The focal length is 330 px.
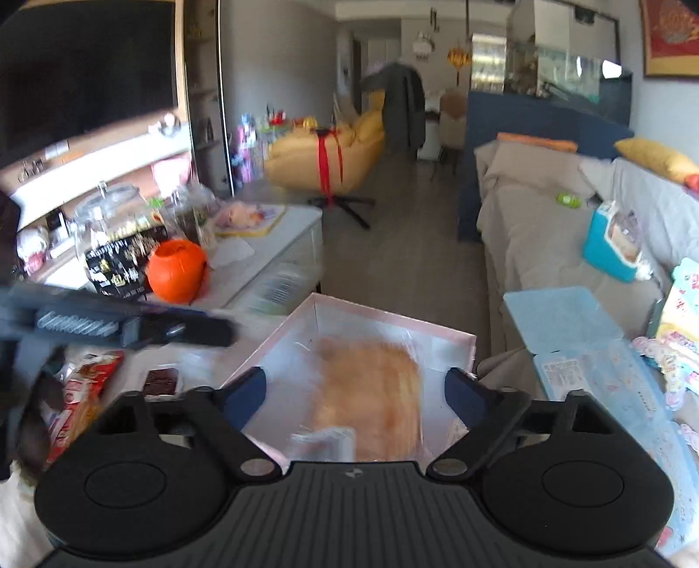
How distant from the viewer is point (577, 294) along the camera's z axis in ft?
2.014

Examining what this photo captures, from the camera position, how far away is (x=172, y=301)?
25.28 inches

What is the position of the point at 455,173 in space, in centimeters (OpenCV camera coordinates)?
(106.5, -128.6, 316.4)

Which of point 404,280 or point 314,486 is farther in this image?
point 404,280

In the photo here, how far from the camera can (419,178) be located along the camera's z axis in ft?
9.833

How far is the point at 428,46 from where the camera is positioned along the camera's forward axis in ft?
12.748

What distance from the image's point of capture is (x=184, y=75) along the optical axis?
1.771 m

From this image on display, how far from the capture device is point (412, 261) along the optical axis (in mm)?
1670

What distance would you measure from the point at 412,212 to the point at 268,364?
2090mm

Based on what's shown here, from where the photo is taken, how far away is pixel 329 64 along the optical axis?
4179mm

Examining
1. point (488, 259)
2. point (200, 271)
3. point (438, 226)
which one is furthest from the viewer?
point (438, 226)

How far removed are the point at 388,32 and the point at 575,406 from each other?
6098mm

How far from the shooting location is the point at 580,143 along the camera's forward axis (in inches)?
49.01

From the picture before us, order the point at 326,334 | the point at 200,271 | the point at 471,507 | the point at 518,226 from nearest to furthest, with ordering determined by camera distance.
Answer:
the point at 471,507 → the point at 326,334 → the point at 200,271 → the point at 518,226

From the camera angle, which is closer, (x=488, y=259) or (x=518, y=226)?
(x=518, y=226)

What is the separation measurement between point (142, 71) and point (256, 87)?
5.229ft

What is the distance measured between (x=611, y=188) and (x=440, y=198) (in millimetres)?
1513

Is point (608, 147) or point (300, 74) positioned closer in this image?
point (608, 147)

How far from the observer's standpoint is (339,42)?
4274 mm

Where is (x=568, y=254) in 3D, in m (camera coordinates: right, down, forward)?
(0.595, -0.111, 0.763)

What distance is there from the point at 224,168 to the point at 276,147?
48.92 inches

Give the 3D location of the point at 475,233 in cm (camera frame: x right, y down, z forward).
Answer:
(70.6, -36.1, 179.0)

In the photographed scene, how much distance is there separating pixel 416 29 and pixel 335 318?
5.537m
